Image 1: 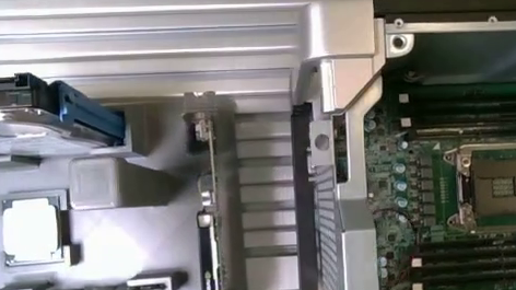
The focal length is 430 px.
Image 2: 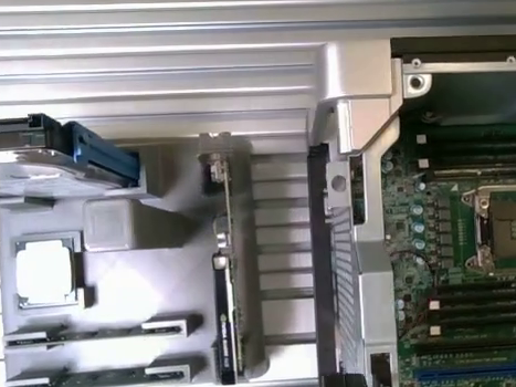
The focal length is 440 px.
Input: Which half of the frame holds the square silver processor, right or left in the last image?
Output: Left.
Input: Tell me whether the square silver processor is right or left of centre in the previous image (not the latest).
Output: Left.
